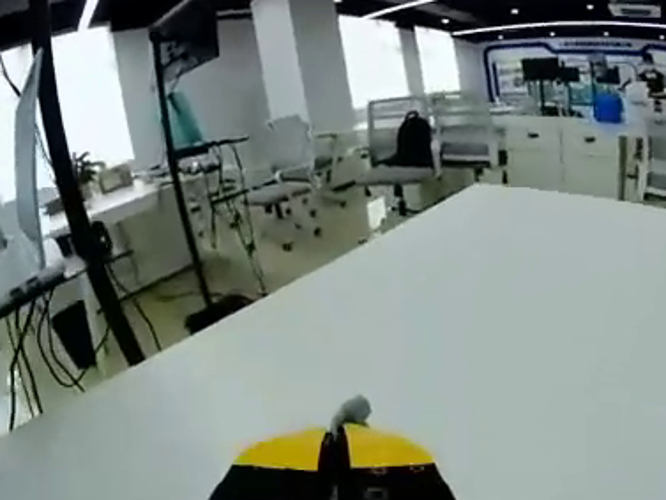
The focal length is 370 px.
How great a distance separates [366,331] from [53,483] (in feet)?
1.078

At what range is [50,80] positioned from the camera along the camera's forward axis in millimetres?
395

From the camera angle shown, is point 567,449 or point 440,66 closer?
point 567,449

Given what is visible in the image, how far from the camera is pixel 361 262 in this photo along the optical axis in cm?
52.4

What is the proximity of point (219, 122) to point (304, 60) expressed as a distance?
135.0 cm

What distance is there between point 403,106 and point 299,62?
171.8cm

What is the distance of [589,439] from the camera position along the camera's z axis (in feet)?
0.615

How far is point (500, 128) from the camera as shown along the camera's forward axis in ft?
7.494

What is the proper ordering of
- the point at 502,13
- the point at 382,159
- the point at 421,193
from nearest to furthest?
1. the point at 382,159
2. the point at 421,193
3. the point at 502,13

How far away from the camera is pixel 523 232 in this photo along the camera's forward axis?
0.535 m

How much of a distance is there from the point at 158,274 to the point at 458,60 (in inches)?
224.58

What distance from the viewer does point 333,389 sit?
0.292 m

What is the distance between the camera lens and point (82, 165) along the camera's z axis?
2.289m

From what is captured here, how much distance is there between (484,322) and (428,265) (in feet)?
0.493

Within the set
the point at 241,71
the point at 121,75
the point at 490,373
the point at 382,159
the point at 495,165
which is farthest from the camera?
the point at 241,71

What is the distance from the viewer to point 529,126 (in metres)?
2.133

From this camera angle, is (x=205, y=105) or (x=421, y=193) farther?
(x=205, y=105)

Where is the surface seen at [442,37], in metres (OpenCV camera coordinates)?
(1.912, -3.678, 5.549)

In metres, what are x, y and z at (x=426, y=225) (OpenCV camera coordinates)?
(0.160, -0.043, 0.628)

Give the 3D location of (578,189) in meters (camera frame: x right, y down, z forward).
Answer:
(1.552, -0.390, 1.980)

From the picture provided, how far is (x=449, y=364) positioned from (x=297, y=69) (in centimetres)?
402.9

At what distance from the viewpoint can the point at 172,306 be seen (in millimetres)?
2223
